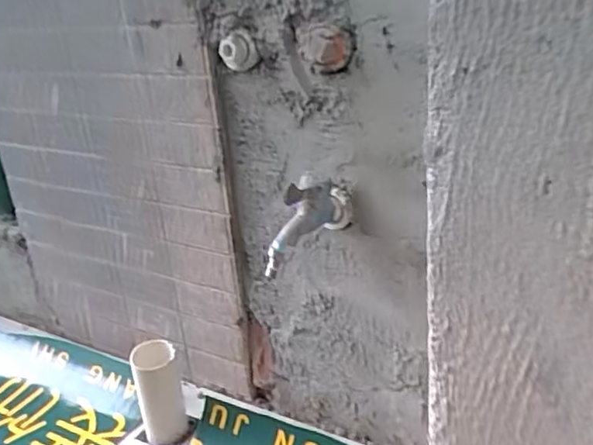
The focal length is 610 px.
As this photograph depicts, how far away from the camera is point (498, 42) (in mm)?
261

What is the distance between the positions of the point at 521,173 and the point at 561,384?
11.4cm

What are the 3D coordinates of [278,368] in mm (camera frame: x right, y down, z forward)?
(-21, 172, 717)

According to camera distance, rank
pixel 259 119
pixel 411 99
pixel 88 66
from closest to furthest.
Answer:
pixel 411 99, pixel 259 119, pixel 88 66

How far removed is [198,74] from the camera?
58.4 cm

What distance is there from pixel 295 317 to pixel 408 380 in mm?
137

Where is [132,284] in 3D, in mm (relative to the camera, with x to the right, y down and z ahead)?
(-211, 81, 787)

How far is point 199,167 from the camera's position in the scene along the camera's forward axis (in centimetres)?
63.8

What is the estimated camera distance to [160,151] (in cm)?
65.7

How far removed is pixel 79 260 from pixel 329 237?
15.20 inches

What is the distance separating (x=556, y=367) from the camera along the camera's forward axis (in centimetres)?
30.4

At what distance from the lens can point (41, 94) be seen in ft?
2.319

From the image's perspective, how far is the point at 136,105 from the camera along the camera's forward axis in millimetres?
642

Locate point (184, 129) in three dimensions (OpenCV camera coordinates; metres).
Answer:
(-0.115, -0.095, 0.624)

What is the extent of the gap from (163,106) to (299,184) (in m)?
0.198

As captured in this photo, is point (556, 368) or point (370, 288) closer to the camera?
point (556, 368)

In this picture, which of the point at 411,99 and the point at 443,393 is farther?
the point at 411,99

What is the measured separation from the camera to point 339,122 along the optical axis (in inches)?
21.18

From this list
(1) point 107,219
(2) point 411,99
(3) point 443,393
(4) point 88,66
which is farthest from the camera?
(1) point 107,219

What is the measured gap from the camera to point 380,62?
0.501 metres

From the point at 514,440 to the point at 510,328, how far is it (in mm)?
74

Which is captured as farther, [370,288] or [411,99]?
[370,288]

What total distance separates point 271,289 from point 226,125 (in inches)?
7.44
